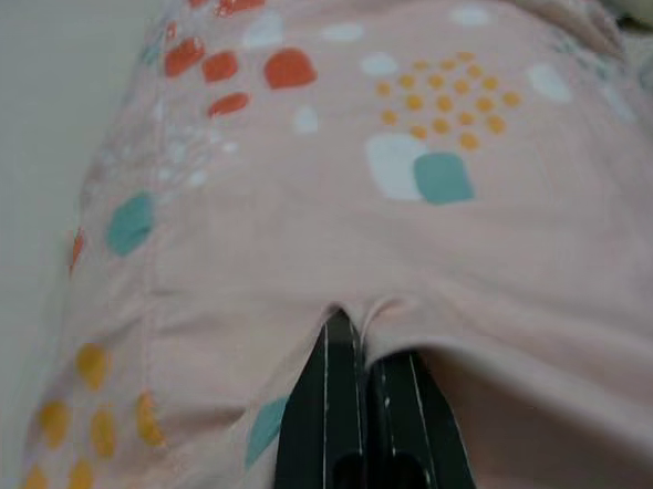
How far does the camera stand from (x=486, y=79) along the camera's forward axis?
0.677 feet

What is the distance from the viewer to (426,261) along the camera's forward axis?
14.9 centimetres

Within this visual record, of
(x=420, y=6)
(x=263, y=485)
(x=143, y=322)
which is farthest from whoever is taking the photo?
(x=420, y=6)

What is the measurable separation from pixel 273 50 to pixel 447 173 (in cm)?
11.1

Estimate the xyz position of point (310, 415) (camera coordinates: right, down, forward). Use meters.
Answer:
(-0.003, 0.027, 0.071)

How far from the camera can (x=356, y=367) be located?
0.079m

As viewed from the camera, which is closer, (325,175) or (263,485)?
(263,485)

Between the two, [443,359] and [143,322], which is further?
[143,322]

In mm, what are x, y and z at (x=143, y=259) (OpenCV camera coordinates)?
(-71, 6, 173)

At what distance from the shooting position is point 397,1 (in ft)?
0.784

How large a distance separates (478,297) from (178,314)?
0.322ft

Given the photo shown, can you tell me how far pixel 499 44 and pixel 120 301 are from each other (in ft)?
0.678

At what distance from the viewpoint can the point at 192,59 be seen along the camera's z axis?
24.6 cm

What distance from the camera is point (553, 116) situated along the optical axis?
0.195 metres

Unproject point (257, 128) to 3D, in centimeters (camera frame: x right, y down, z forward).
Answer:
(-3.0, -5.1, 19.8)

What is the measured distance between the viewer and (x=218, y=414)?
13.1 centimetres

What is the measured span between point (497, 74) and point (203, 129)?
137mm

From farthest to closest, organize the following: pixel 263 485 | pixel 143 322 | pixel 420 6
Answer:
pixel 420 6, pixel 143 322, pixel 263 485

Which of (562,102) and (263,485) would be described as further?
(562,102)

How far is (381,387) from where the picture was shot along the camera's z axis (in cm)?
7.7

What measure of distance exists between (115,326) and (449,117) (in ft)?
0.515

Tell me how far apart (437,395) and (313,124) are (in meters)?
0.146

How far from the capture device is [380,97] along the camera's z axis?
0.202 m
